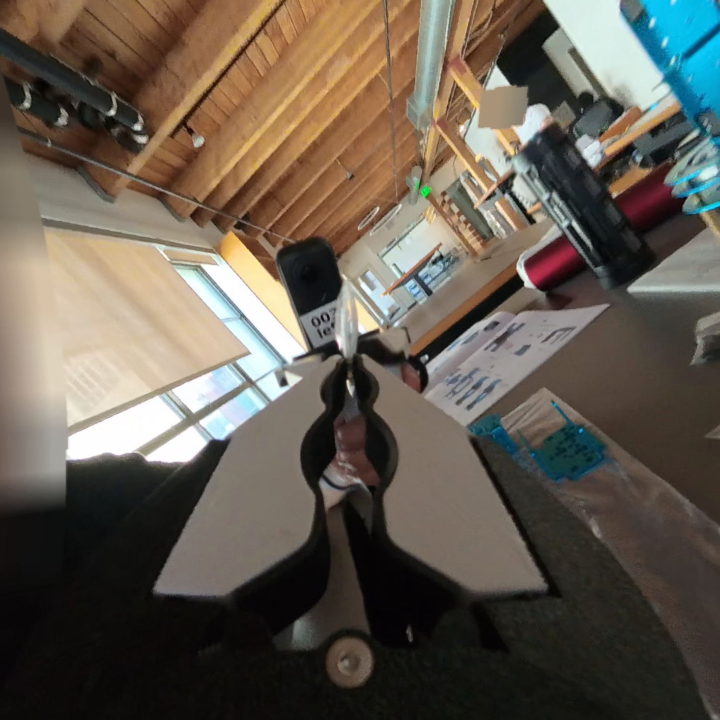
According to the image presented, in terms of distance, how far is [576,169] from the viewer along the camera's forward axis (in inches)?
17.60

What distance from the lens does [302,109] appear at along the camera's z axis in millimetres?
5043

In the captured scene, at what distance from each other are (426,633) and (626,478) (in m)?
0.20

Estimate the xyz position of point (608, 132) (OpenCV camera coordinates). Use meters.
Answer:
(1.585, -1.432, 2.841)

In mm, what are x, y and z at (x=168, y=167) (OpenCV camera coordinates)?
(-2052, -1988, 4540)

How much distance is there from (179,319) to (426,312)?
2.42 m

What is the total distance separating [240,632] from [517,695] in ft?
0.12

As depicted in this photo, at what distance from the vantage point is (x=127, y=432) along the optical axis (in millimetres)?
2432

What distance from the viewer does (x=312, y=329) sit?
1.117ft

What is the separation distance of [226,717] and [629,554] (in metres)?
0.20

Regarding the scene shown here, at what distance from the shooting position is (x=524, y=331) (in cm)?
55.8

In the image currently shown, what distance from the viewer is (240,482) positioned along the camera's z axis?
0.08 metres

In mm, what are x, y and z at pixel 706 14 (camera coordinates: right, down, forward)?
(222, -219, 294)

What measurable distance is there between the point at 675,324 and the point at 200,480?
36.0cm

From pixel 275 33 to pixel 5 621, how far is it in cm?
512.4

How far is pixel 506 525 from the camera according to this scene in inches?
2.82

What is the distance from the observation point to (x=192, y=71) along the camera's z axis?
346.6 cm

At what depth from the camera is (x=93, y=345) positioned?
240.1 centimetres
